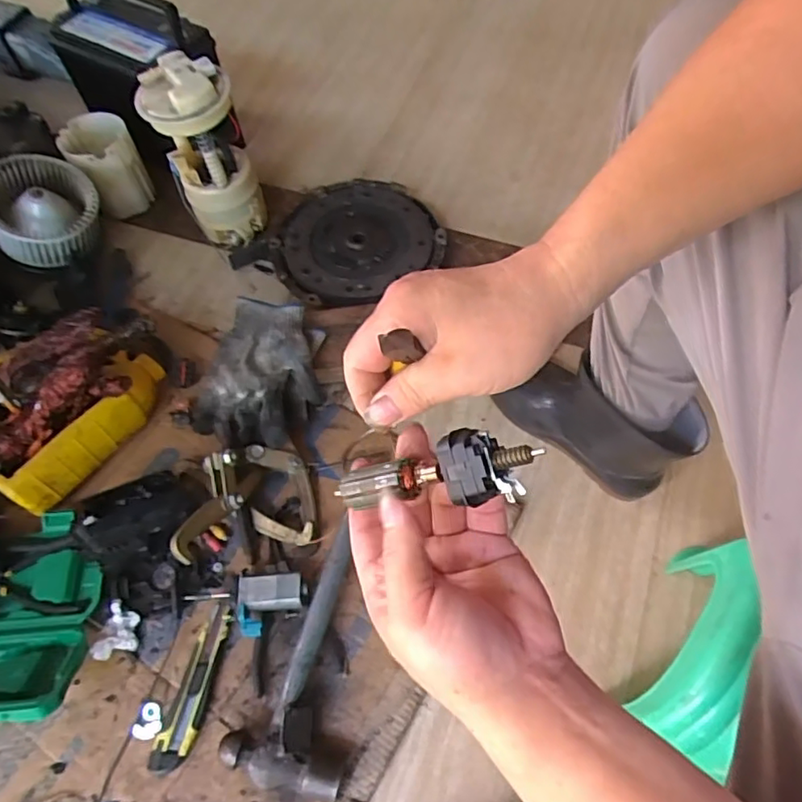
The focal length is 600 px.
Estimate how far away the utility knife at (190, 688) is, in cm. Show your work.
Edge pixels: (230, 605), (160, 773)
Actual size across the view ≈ 18.9 cm
Apparent size = √((230 - 160)² + (773 - 605)²) = 182 px
Depth = focal length × actual size / apparent size = 600 × 18.9 / 182 = 62.3 cm
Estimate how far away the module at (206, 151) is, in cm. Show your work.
Edge pixels: (160, 55), (254, 236)
Actual size across the view ≈ 29.5 cm
Apparent size = √((254 - 160)² + (236 - 55)²) = 204 px
Depth = focal length × actual size / apparent size = 600 × 29.5 / 204 = 86.8 cm
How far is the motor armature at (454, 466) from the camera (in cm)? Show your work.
Edge pixels: (335, 493), (525, 489)
Actual size across the view ≈ 9.5 cm
Apparent size = √((525 - 335)² + (493 - 489)²) = 190 px
Depth = focal length × actual size / apparent size = 600 × 9.5 / 190 = 30.0 cm
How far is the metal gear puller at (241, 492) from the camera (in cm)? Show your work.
Edge pixels: (170, 540), (315, 540)
Actual size across the view ≈ 16.1 cm
Apparent size = 315 - 170 = 145 px
Depth = focal length × actual size / apparent size = 600 × 16.1 / 145 = 66.6 cm
